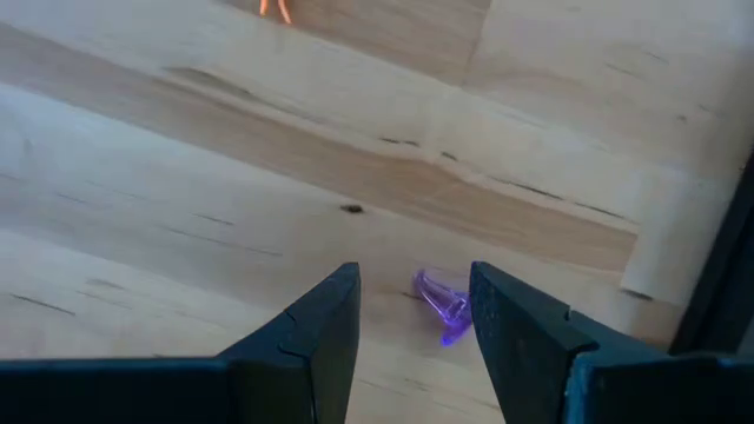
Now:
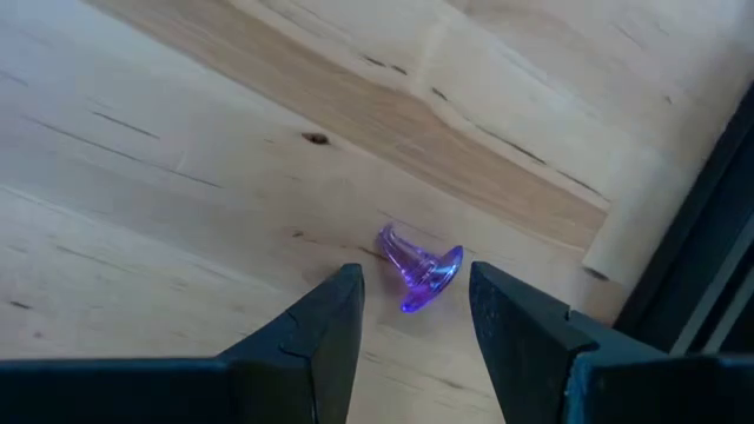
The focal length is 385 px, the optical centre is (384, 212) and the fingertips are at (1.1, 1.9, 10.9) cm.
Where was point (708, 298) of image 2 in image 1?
out of view
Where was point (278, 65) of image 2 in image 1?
[314, 158]
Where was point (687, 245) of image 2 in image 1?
[736, 257]
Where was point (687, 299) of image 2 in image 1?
[744, 314]
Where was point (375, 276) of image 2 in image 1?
[415, 315]
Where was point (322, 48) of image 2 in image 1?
[346, 139]
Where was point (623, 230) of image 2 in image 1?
[659, 249]
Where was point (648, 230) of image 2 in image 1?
[690, 246]
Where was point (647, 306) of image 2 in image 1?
[702, 324]
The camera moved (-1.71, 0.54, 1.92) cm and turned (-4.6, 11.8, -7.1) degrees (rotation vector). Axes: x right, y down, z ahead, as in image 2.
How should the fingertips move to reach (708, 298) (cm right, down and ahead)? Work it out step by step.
Same point in image 1: out of view, so can't triangulate
Estimated depth ≈ 12.4 cm
Right of the camera ≈ 10.6 cm
Down from the camera ≈ 2.8 cm
From the fingertips = (right, down, depth) - fingertips = (10.6, 2.8, 12.4) - (1.1, 1.9, 10.9) = (9.5, 0.9, 1.5) cm
Would closing now pinch that exact spot? no
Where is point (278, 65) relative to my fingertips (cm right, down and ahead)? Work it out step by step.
Same point in image 1: (314, 158)
Lens distortion: small
With the camera's turn undone = (314, 158) rotated by (4.6, -11.8, 7.1) degrees = (236, 108)
Shift in y = 108 - 65 = 43 px
Pixels from centre = 108 - 212 = -104 px
Depth = (focal length × move down - pixels from centre × move ahead) / shift = (385 × 0.54 - (-104) × 1.92) / 43 = (207.9 - (-199.68)) / 43 = 407.58 / 43 = 9.5 cm
Right of the camera = (x - centre x) × depth / focal length = (278 - 384) × 9.5 / 385 = -2.6 cm
Down from the camera = (y - centre y) × depth / focal length = (65 - 212) × 9.5 / 385 = -3.6 cm
From the fingertips = (right, down, depth) - fingertips = (-2.6, -3.6, 9.5) - (1.1, 1.9, 10.9) = (-3.7, -5.5, -1.4) cm
Would closing now pinch that exact spot? no
